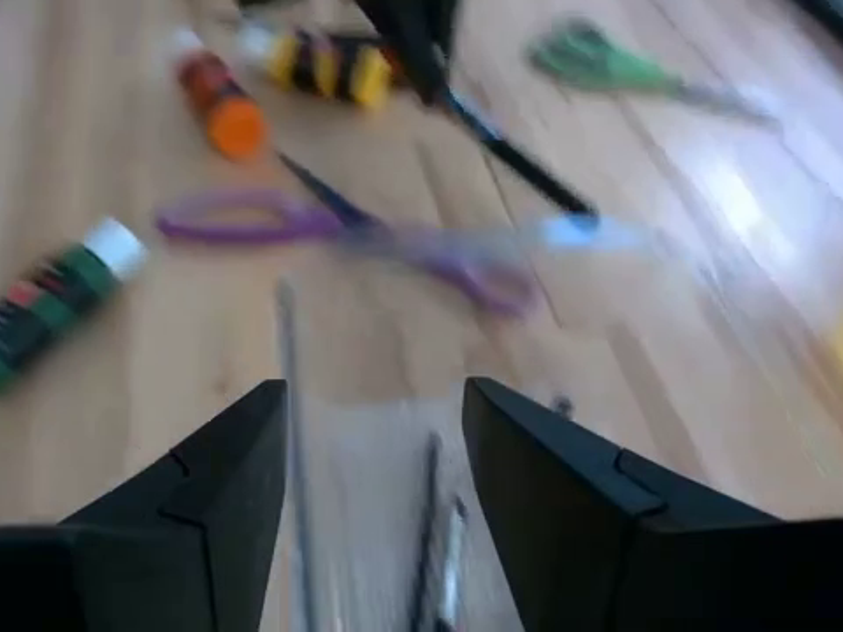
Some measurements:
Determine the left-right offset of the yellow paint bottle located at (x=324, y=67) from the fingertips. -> 0.8 inches to the left.
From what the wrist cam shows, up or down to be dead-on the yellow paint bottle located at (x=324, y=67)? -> Up.
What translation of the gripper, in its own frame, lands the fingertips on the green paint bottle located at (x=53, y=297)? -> 5.5 inches to the left, then 1.2 inches down, then 6.0 inches forward.
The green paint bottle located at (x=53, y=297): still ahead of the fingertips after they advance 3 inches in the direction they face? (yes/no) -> Yes.
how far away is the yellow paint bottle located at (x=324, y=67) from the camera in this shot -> 14.9 inches.
